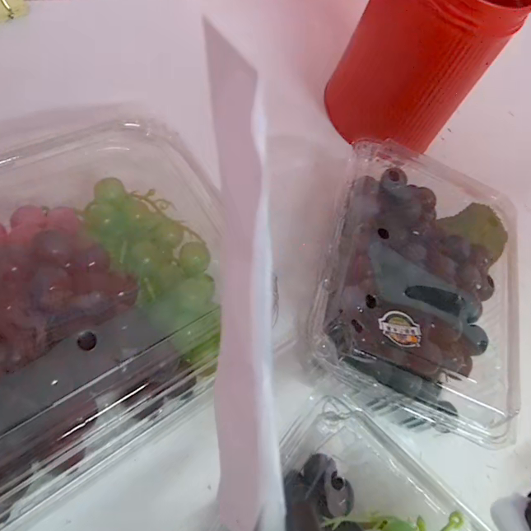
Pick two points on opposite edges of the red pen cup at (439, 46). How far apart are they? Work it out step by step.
Real size ≈ 9.8 cm
Endpoints: (367, 5), (483, 71)
Size in pixels = √((483 - 367)² + (71 - 5)²) = 133 px
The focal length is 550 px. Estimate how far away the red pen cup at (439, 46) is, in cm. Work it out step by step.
Depth = focal length × real size / size in pixels = 550 × 9.8 / 133 = 40.5 cm
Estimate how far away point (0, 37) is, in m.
0.411
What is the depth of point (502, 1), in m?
0.430
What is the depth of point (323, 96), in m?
0.500
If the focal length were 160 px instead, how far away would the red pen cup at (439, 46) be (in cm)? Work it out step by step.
Depth = focal length × real size / size in pixels = 160 × 9.8 / 133 = 11.8 cm
